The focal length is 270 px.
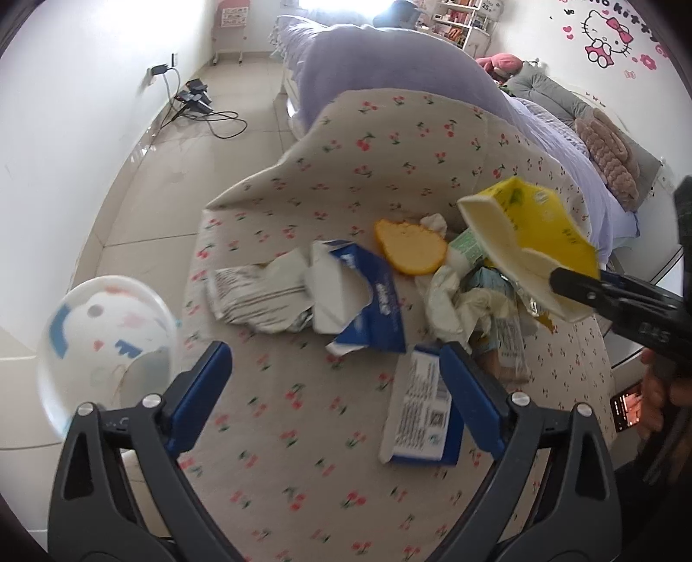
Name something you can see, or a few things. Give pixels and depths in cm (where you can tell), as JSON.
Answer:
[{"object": "blue-and-white carton", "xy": [420, 415], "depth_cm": 16.0}, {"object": "crumpled silver wrapper", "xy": [255, 298], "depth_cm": 19.6}, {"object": "phone", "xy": [627, 411]}, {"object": "cherry-print cloth", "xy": [303, 432], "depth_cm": 16.2}, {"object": "white patterned bin", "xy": [108, 337]}, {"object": "torn blue box", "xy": [368, 298], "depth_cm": 19.9}]

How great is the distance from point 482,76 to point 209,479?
1.471 ft

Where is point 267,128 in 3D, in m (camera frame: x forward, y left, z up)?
(1.030, 0.300, 0.637)

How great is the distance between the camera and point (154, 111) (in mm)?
819

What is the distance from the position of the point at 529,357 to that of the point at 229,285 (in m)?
0.318

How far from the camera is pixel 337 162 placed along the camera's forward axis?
0.230 metres

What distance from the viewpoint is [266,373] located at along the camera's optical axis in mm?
181

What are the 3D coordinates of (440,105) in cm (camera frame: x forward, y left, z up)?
(20.5, -10.2, 16.0)

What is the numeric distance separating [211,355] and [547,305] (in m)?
0.203

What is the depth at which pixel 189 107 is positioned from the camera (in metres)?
0.981

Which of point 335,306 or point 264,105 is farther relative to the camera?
point 264,105

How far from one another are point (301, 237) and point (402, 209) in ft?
0.384

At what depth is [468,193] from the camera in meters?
0.250

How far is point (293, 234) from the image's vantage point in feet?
0.860

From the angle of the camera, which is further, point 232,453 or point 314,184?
point 314,184

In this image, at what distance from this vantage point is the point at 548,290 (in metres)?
0.144

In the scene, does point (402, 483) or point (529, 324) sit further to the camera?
point (529, 324)

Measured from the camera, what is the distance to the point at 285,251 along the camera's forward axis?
9.78 inches
